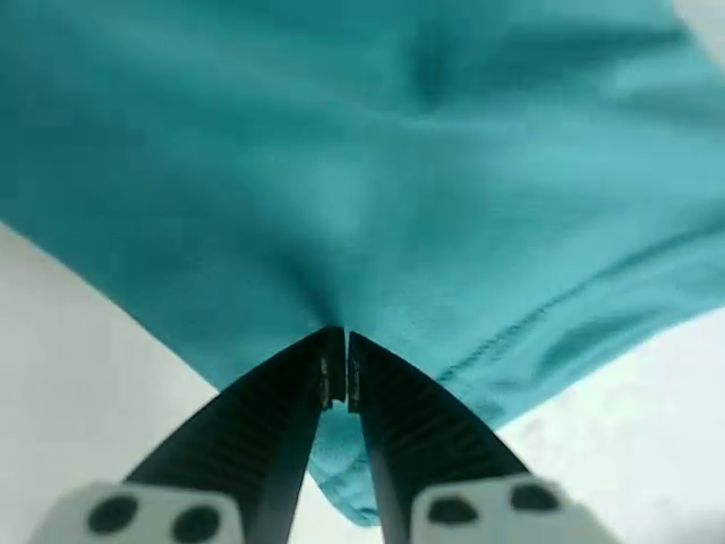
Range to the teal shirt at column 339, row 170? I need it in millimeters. 134
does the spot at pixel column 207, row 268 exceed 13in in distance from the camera no
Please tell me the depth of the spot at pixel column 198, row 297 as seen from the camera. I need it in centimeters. 14.8
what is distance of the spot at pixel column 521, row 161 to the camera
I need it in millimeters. 134
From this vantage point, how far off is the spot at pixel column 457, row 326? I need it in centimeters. 15.3
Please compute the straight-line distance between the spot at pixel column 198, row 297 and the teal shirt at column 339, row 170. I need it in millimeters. 55
